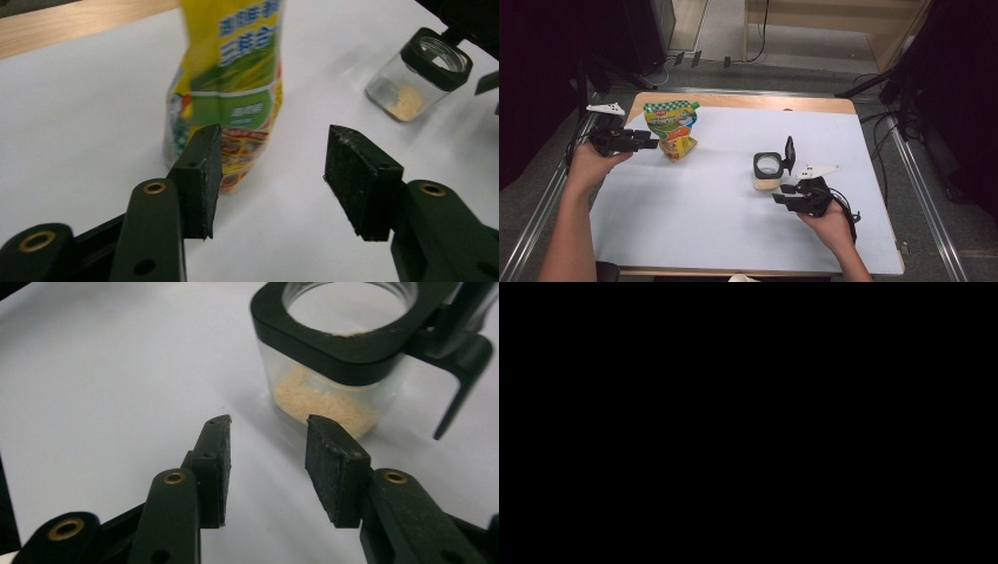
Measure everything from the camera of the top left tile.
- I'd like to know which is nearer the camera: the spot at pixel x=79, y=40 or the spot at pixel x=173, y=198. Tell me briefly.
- Should be the spot at pixel x=173, y=198.
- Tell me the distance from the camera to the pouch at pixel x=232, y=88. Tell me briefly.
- 134 millimetres, roughly.
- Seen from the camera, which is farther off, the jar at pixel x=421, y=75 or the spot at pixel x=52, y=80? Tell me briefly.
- Probably the jar at pixel x=421, y=75.
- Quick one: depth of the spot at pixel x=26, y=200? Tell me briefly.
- Close to 184 millimetres.
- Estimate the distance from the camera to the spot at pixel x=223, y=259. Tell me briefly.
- Approximately 198 millimetres.
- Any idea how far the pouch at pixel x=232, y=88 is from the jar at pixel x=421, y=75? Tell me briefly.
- Close to 251 millimetres.
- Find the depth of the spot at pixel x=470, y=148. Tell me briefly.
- 348 millimetres from the camera.
